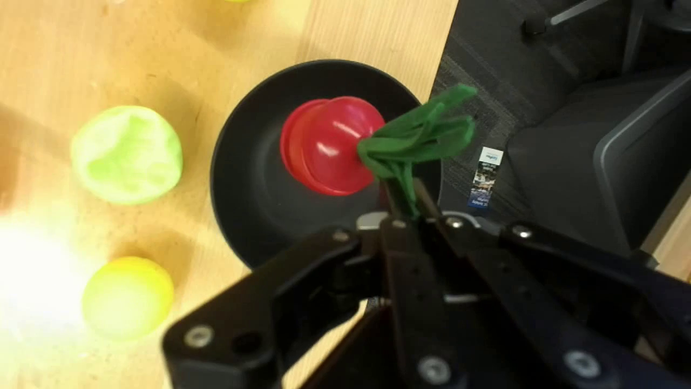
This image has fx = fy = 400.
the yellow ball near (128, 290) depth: 0.276 m
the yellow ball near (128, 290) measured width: 0.058 m
